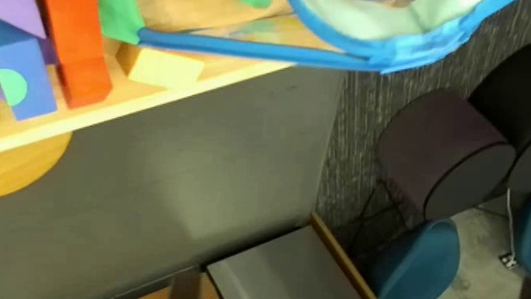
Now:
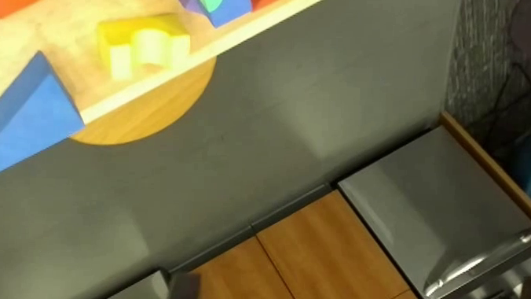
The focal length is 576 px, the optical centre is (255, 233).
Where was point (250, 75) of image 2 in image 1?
[128, 150]
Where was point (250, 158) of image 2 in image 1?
[120, 230]
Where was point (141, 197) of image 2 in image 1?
out of view
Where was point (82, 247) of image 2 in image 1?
out of view
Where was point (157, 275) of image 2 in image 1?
out of view
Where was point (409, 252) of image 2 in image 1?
out of view
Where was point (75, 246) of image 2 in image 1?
out of view
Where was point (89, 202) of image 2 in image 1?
out of view
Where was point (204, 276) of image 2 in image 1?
out of view
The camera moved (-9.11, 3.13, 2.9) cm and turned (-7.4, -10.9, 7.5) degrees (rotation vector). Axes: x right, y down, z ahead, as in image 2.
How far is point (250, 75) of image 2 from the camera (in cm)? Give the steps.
Same point in image 1: (128, 150)
Lens distortion: small
Corrected for the turn = (128, 150) rotated by (7.4, 10.9, -7.5) degrees = (223, 86)
Disparity in x = 223 - 250 = -27 px
Pixels from centre = 223 - 255 = -32 px
Depth = (focal length * move right - pixels from centre * move ahead) / disparity = (576 * (-9.11) - (-32) * 2.9) / (-27) = (-5247.36 - (-92.8)) / (-27) = -5154.56 / (-27) = 190.9 cm
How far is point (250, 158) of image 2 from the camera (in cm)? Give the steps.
Same point in image 1: (120, 230)
Lens distortion: small
Corrected for the turn = (120, 230) rotated by (7.4, 10.9, -7.5) degrees = (227, 166)
Disparity in x = 227 - 250 = -23 px
Pixels from centre = 227 - 255 = -28 px
Depth = (focal length * move right - pixels from centre * move ahead) / disparity = (576 * (-9.11) - (-28) * 2.9) / (-23) = (-5247.36 - (-81.2)) / (-23) = -5166.16 / (-23) = 224.6 cm
